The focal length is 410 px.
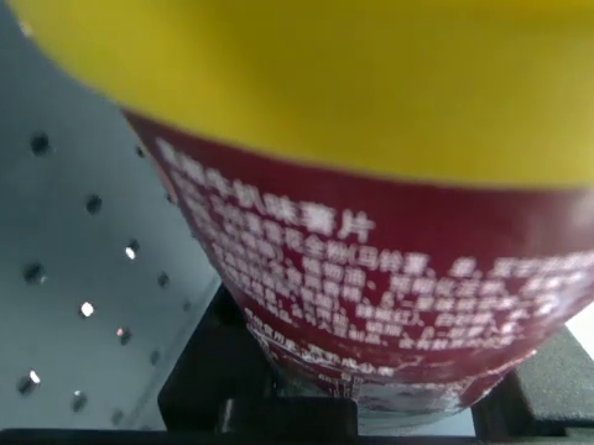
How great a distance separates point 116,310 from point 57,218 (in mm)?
44

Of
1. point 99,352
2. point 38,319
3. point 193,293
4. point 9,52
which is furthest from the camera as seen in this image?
point 193,293

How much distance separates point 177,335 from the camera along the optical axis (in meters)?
0.19

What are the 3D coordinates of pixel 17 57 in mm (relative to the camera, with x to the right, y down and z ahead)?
(-62, -37, 96)

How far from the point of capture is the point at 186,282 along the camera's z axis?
18.2 cm

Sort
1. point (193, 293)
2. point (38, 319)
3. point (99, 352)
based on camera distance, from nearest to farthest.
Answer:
point (38, 319)
point (99, 352)
point (193, 293)

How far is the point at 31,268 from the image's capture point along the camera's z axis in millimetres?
113

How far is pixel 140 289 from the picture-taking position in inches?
6.11

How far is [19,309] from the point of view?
11.3cm

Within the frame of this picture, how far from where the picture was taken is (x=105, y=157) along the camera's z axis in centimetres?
12.6

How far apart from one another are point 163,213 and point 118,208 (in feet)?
0.07

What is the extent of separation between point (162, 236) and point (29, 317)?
5.3 centimetres

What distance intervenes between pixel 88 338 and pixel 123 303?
0.051ft

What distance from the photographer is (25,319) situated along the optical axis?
0.378 feet

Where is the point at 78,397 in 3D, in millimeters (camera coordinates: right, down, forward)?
(-72, 59, 141)

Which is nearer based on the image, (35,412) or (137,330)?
(35,412)

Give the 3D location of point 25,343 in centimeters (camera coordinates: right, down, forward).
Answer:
(-7.4, 3.3, 11.7)

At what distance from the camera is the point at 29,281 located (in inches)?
4.46

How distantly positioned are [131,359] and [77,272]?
51mm

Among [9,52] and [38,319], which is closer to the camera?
[9,52]

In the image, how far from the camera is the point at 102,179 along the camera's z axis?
12.7cm
